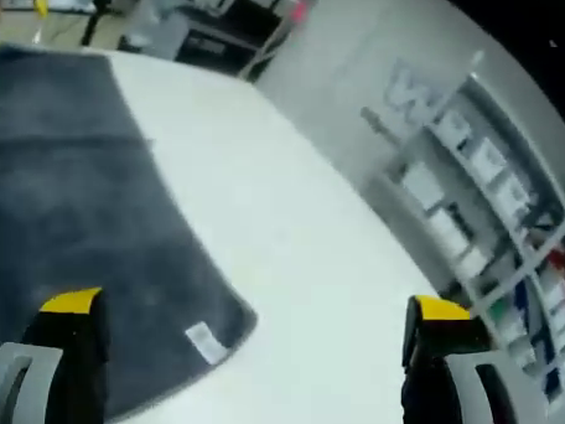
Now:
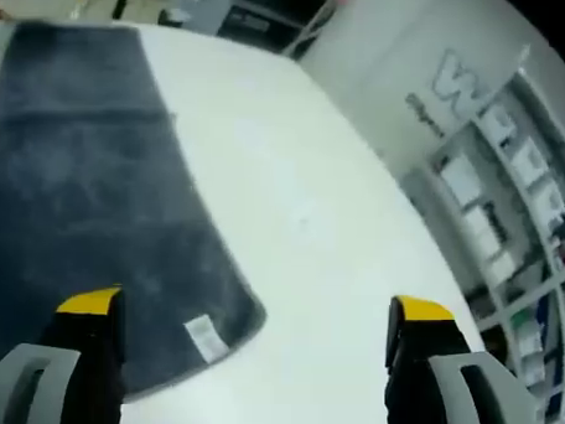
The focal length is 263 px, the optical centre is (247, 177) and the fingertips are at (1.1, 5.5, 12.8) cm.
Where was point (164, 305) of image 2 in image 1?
[162, 315]
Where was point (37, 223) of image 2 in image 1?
[34, 244]
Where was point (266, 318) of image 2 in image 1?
[257, 321]
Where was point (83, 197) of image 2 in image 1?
[75, 219]
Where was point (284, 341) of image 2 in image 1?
[276, 342]
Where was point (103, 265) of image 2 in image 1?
[100, 282]
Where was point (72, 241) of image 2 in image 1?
[69, 260]
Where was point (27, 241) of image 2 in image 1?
[26, 261]
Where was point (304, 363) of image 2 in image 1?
[297, 360]
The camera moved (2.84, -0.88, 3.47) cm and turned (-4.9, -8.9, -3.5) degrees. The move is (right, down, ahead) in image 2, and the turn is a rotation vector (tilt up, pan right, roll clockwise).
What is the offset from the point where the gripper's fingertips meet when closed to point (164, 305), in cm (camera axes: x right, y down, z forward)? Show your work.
Match in image 1: (162, 315)
Lens distortion: noticeable, but triangulation still works here
Corrected for the turn = (162, 315) rotated by (4.9, 8.9, 3.5) degrees = (201, 279)
Parallax in x = 201 - 164 = 37 px
Pixels from centre = 201 - 247 = -46 px
Depth = (focal length × move right - pixels from centre × move ahead) / parallax = (263 × 2.84 - (-46) × 3.47) / 37 = (746.92 - (-159.62)) / 37 = 906.54 / 37 = 24.5 cm
Right of the camera ≈ -8.8 cm
Down from the camera ≈ 13.6 cm
From the fingertips = (right, down, depth) - fingertips = (-8.8, 13.6, 24.5) - (1.1, 5.5, 12.8) = (-9.9, 8.1, 11.7) cm
Would the fingertips close on that exact spot? no
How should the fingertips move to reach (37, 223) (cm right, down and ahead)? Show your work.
Match in image 1: (34, 244)
Lens distortion: noticeable, but triangulation still works here
Corrected for the turn = (34, 244) rotated by (4.9, 8.9, 3.5) degrees = (94, 205)
Parallax in x = 94 - 37 = 57 px
Pixels from centre = 94 - 247 = -153 px
Depth = (focal length × move right - pixels from centre × move ahead) / parallax = (263 × 2.84 - (-153) × 3.47) / 57 = (746.92 - (-530.91)) / 57 = 1277.83 / 57 = 22.4 cm
Right of the camera ≈ -23.7 cm
Down from the camera ≈ 5.3 cm
From the fingertips = (right, down, depth) - fingertips = (-23.7, 5.3, 22.4) - (1.1, 5.5, 12.8) = (-24.8, -0.2, 9.6) cm
Would the fingertips close on that exact spot? no
